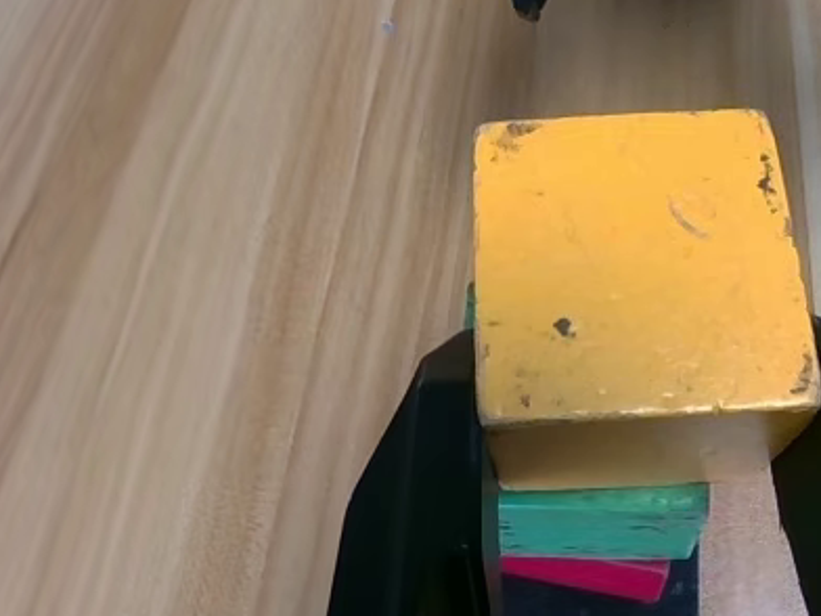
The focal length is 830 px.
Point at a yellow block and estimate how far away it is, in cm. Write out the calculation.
Location: (648, 357)
Edges: (475, 307), (802, 291)
Size in pixels = √((802 − 475)² + (307 − 291)²) = 327 px
Actual size ≈ 3.7 cm
Distance from the camera = focal length × actual size / size in pixels = 830 × 3.7 / 327 = 9.4 cm
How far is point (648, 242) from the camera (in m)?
0.097
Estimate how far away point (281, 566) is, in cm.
20.3
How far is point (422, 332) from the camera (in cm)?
23.0
